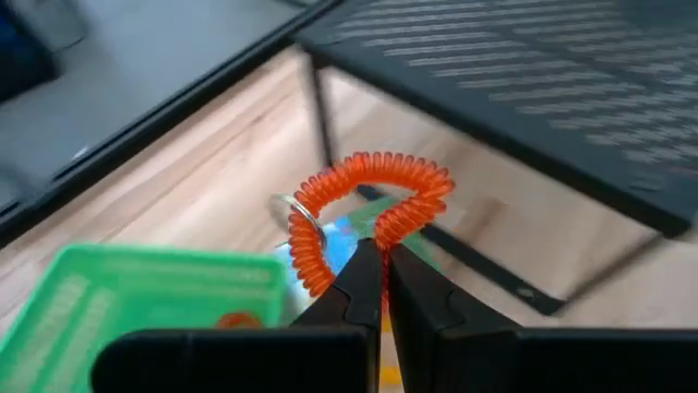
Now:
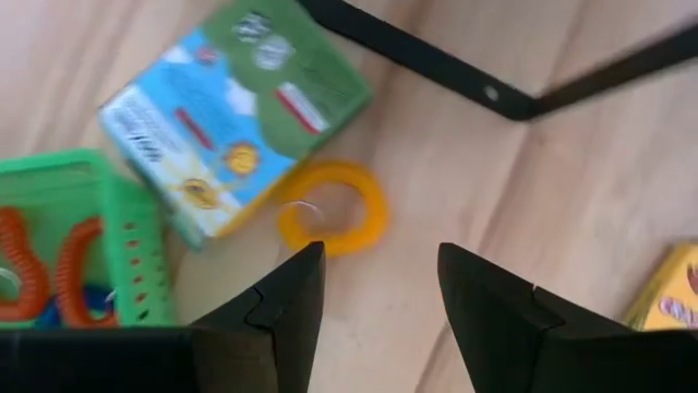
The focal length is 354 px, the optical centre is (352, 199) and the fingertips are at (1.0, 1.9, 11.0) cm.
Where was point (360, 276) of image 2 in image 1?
out of view
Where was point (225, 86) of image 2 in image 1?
[351, 247]
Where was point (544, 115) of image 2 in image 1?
[564, 308]
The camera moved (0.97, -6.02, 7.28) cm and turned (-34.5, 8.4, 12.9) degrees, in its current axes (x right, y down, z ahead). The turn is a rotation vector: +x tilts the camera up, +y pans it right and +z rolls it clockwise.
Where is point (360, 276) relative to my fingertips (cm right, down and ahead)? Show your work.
Same point in image 1: out of view, so can't triangulate
Depth by eye ≈ 17.7 cm
Right of the camera = (x - centre x) × depth / focal length = (360 - 352) × 17.7 / 354 = 0.4 cm
Down from the camera = (y - centre y) × depth / focal length = (276 - 199) × 17.7 / 354 = 3.8 cm
From the fingertips = (right, down, depth) - fingertips = (0.4, 3.8, 17.7) - (1.0, 1.9, 11.0) = (-0.6, 1.9, 6.7) cm
Is that point where the fingertips would close? no
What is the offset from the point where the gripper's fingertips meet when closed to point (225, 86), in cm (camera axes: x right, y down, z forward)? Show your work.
Same point in image 1: (351, 247)
Lens distortion: small
With the camera's turn undone = (351, 247) rotated by (34.5, -8.4, -12.9) degrees = (280, 27)
Disparity in y = 27 - 86 = -59 px
Pixels from centre = 27 - 199 = -172 px
Depth = (focal length × move down - pixels from centre × move ahead) / disparity = (354 × (-6.02) - (-172) × 7.28) / (-59) = (-2131.08 - (-1252.16)) / (-59) = -878.92 / (-59) = 14.9 cm
Right of the camera = (x - centre x) × depth / focal length = (225 - 352) × 14.9 / 354 = -5.3 cm
Down from the camera = (y - centre y) × depth / focal length = (86 - 199) × 14.9 / 354 = -4.8 cm
From the fingertips = (right, down, depth) - fingertips = (-5.3, -4.8, 14.9) - (1.0, 1.9, 11.0) = (-6.3, -6.7, 3.9) cm
Is that point where the fingertips would close? no
